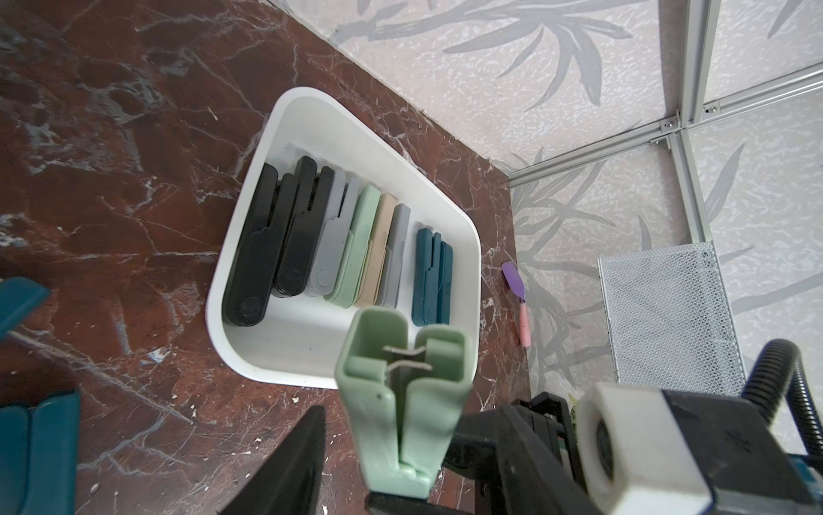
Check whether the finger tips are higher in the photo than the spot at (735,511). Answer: yes
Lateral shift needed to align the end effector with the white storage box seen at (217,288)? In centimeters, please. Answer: left: 12.8
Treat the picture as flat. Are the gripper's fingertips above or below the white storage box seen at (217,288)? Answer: below
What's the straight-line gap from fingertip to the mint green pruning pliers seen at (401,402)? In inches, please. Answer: 0.4
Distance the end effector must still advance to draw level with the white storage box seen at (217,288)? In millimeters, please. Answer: 100
